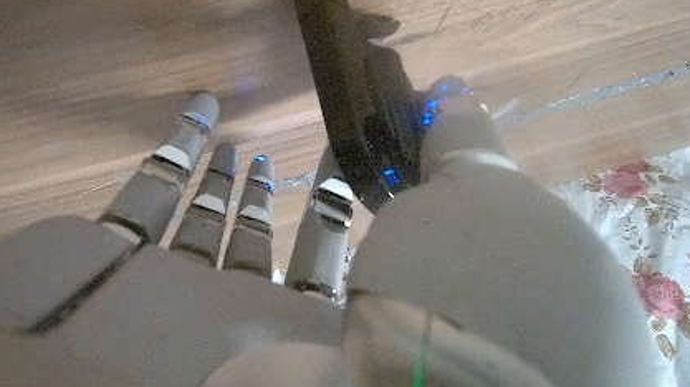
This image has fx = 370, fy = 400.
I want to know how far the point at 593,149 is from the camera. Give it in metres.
It's roughly 0.493 m from the lens.

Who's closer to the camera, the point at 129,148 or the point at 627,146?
It looks like the point at 129,148 is nearer.

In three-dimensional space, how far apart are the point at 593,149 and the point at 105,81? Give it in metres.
roughly 0.529 m

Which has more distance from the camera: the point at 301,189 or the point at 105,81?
It would be the point at 301,189.

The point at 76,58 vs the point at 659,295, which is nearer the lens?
Looks like the point at 76,58.

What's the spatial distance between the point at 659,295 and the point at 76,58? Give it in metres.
Around 0.667 m, point to point.

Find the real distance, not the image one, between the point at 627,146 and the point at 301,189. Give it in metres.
Around 0.462 m.

